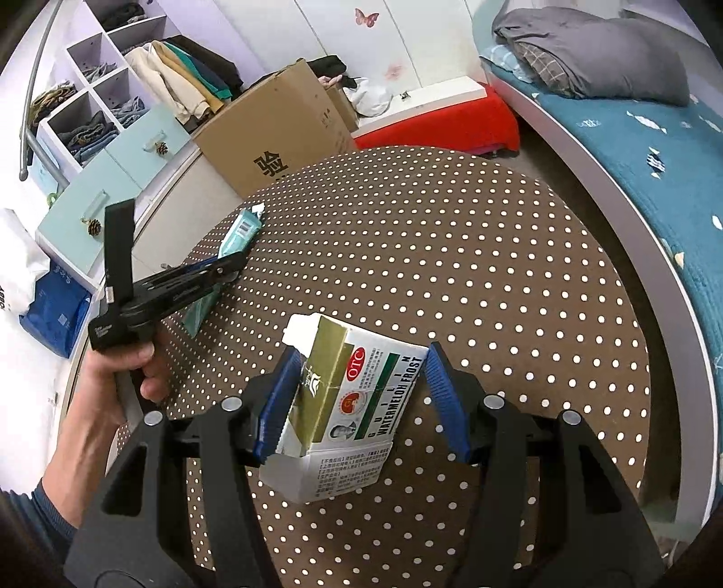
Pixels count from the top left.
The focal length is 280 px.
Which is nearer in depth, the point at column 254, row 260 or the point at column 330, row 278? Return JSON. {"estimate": "point at column 330, row 278"}
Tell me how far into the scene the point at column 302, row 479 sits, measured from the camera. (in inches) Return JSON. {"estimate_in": 3.4}
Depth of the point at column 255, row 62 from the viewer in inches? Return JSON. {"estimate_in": 42.4}
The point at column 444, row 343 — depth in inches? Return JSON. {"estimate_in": 5.6}
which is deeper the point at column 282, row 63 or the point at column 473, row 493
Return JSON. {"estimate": "point at column 282, row 63"}
